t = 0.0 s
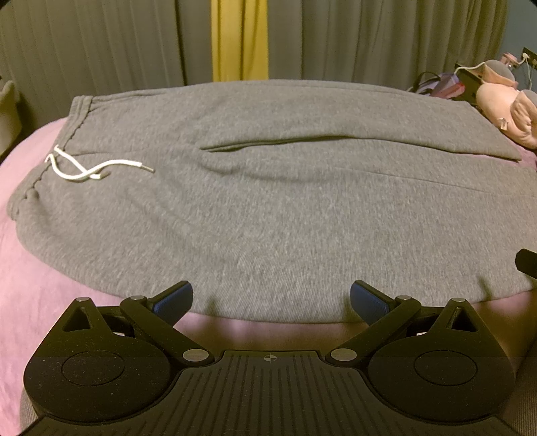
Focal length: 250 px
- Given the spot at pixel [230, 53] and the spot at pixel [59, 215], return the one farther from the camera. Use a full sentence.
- Between the spot at pixel [59, 215] and the spot at pixel [230, 53], the one that lies farther from the camera is the spot at pixel [230, 53].
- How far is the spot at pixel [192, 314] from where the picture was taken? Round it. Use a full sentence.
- From the lens, the spot at pixel [192, 314] is about 16 cm away.
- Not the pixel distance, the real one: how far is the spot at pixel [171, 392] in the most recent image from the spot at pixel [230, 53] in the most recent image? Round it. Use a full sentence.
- As the crow flies, the spot at pixel [171, 392] in the most recent image to the spot at pixel [230, 53] in the most recent image is 114 cm.
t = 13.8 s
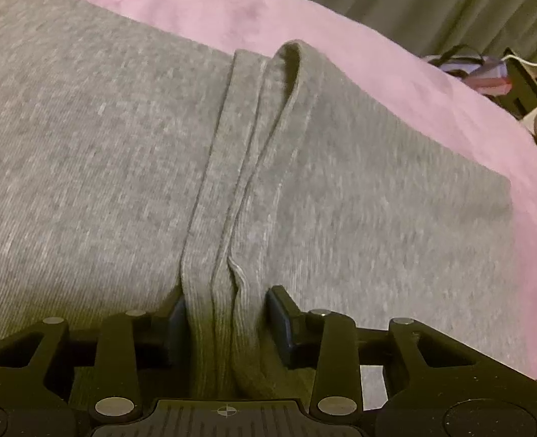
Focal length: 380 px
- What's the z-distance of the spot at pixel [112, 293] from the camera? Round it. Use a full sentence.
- In this image, the depth of the spot at pixel [112, 293] is roughly 14 cm.
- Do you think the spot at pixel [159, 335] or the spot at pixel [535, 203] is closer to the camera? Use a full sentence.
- Of the spot at pixel [159, 335] and the spot at pixel [535, 203], the shallower in depth is the spot at pixel [159, 335].
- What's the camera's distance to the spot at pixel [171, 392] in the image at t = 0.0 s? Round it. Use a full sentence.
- The range from the camera to the spot at pixel [171, 392] in the image at t = 0.0 s is 5 cm.
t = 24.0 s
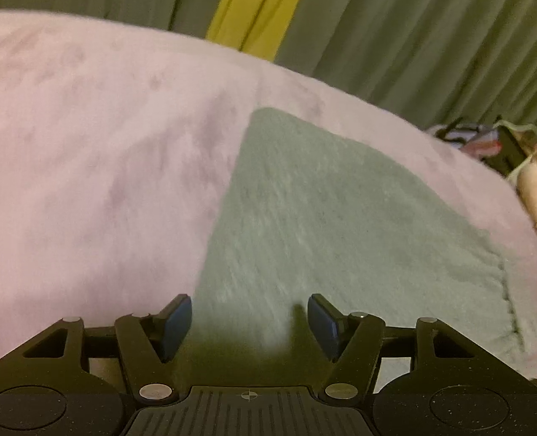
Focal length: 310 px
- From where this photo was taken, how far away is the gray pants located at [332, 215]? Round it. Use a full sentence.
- The depth of the gray pants located at [332, 215] is 24 cm.
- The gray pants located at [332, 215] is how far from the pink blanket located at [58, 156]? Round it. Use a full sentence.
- In the real scene, the pink blanket located at [58, 156] and the gray pants located at [332, 215] are separated by 24 cm, point to point.
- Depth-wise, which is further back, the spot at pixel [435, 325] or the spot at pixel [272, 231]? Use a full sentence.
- As for the spot at pixel [435, 325] and the spot at pixel [272, 231], the farther away is the spot at pixel [272, 231].
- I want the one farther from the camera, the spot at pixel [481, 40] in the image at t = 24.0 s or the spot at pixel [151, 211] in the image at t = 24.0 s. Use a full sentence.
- Between the spot at pixel [151, 211] in the image at t = 24.0 s and the spot at pixel [481, 40] in the image at t = 24.0 s, the one that lies farther from the camera is the spot at pixel [481, 40] in the image at t = 24.0 s.
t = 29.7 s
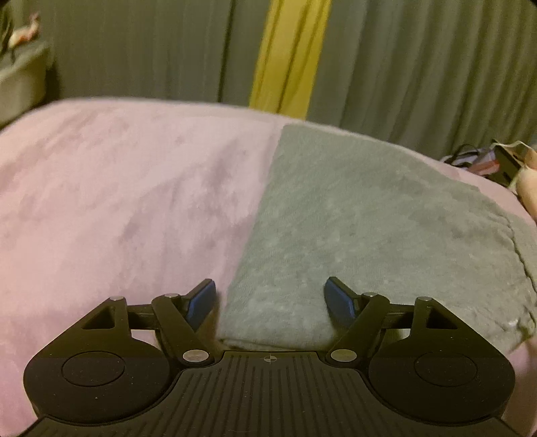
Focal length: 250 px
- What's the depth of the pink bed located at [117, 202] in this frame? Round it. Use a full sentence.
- The distance from the camera to the pink bed located at [117, 202] is 23 cm.
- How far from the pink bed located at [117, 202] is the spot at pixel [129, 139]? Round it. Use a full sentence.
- The distance of the spot at pixel [129, 139] from the pink bed located at [117, 202] is about 14 cm.
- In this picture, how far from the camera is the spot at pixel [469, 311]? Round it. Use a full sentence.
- From where the picture was taken, the spot at pixel [469, 311] is about 13 cm away.
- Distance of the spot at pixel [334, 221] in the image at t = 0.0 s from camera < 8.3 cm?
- no
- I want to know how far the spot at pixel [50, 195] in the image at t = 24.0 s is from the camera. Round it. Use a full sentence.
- The spot at pixel [50, 195] in the image at t = 24.0 s has a depth from the camera of 21 cm.
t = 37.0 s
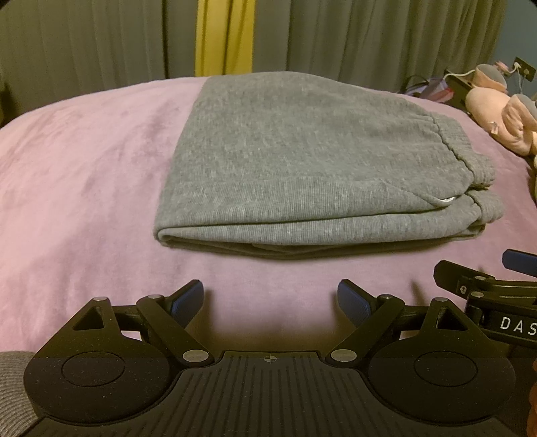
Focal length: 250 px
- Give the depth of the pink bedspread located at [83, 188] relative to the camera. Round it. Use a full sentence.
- In camera coordinates, the pink bedspread located at [83, 188] has a depth of 22 cm.
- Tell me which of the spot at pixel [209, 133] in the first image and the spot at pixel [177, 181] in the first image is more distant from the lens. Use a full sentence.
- Seen from the camera, of the spot at pixel [209, 133] in the first image and the spot at pixel [177, 181] in the first image the further one is the spot at pixel [209, 133] in the first image.
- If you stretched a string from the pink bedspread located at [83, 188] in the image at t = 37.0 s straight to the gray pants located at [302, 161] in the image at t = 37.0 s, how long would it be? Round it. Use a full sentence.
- The direct distance between the pink bedspread located at [83, 188] in the image at t = 37.0 s and the gray pants located at [302, 161] in the image at t = 37.0 s works out to 24 cm.
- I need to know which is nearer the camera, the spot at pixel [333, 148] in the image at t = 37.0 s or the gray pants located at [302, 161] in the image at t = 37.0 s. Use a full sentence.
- Of the spot at pixel [333, 148] in the image at t = 37.0 s and the gray pants located at [302, 161] in the image at t = 37.0 s, the one in front from the camera's view is the gray pants located at [302, 161] in the image at t = 37.0 s.
